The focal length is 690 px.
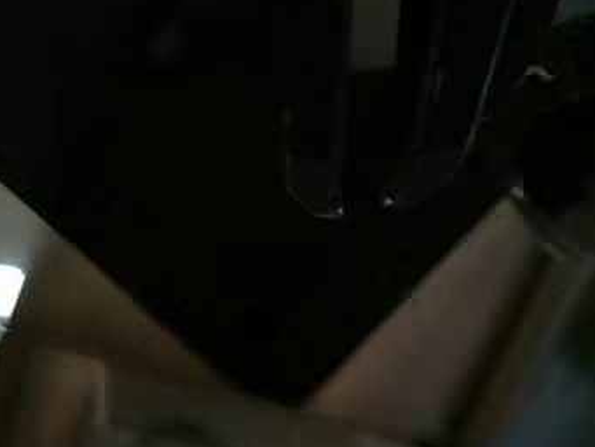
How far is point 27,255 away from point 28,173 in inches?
3.27

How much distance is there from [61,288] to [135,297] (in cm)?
7.3

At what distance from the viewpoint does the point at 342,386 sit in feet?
2.616

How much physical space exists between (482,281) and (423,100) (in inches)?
29.52

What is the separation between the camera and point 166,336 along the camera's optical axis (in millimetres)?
737

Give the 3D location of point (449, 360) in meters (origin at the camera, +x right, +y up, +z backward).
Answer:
(0.182, -0.164, -0.811)

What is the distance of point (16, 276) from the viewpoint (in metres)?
0.687

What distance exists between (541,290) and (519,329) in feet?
0.174

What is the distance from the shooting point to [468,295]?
795mm

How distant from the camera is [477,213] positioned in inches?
30.93

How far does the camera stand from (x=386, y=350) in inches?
31.34

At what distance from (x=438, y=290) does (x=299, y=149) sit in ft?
2.406

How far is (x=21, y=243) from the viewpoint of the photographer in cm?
68.3

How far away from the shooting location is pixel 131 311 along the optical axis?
0.720 meters

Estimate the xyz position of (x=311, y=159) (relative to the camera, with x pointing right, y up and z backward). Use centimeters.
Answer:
(0.2, 0.8, -8.5)

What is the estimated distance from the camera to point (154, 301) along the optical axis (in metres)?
0.722

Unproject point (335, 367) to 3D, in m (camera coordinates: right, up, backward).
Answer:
(0.045, -0.168, -0.791)
